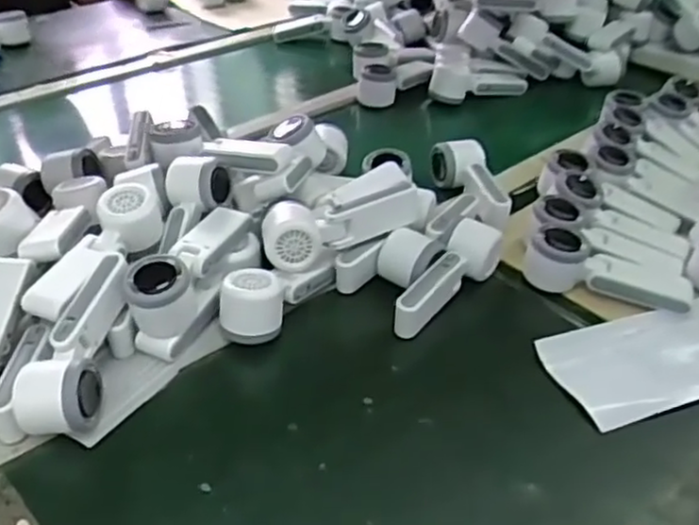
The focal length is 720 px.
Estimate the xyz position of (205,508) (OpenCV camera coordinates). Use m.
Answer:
(-0.109, 0.185, 0.536)

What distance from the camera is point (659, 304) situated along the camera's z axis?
71.8 cm

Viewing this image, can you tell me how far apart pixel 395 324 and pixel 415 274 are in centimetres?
5.6

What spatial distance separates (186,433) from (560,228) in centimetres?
42.7

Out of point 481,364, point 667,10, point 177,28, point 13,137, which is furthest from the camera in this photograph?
point 177,28

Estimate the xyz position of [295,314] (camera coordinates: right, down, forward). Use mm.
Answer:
(-54, 52, 716)

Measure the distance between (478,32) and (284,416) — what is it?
830mm

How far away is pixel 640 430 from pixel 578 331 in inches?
4.60

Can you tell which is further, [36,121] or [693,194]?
[36,121]

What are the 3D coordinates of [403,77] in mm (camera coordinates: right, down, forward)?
(85, -292, 1141)

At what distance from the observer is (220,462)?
1.865 feet

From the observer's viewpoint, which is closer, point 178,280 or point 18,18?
point 178,280

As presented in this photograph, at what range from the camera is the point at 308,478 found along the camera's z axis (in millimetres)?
553

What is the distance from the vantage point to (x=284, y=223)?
0.70 m

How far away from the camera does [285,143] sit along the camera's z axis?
2.664 ft

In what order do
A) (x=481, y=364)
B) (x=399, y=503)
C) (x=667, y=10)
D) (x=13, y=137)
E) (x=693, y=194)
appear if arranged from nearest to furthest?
1. (x=399, y=503)
2. (x=481, y=364)
3. (x=693, y=194)
4. (x=13, y=137)
5. (x=667, y=10)

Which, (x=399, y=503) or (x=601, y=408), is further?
(x=601, y=408)

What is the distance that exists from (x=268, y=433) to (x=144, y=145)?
382 millimetres

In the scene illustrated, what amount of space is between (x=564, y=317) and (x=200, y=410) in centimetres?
36.7

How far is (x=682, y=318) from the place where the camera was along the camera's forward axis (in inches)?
28.08

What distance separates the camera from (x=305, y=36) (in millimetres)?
1406

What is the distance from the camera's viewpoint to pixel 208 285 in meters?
0.69

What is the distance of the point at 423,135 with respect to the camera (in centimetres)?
113.0
